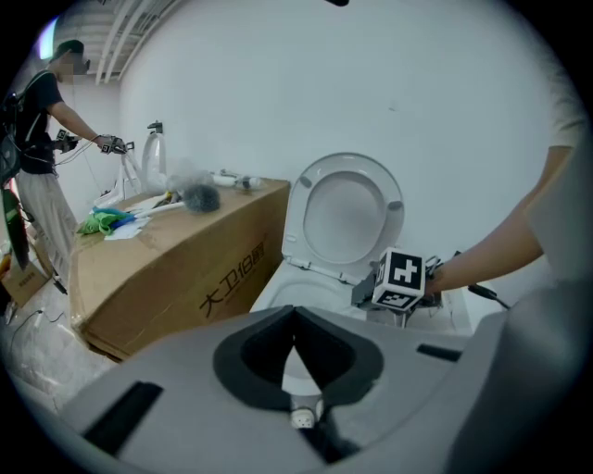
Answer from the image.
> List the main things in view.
Toilet, cardboard box, people, spray bottles, green string, black and white marker cube, gripper
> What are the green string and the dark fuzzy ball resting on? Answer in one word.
Box
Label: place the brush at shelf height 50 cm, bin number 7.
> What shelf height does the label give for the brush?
50 cm
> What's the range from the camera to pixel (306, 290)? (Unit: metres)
0.538m.
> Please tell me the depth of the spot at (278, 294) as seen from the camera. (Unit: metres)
0.491m.
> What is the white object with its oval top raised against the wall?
It is a toilet with its lid up.
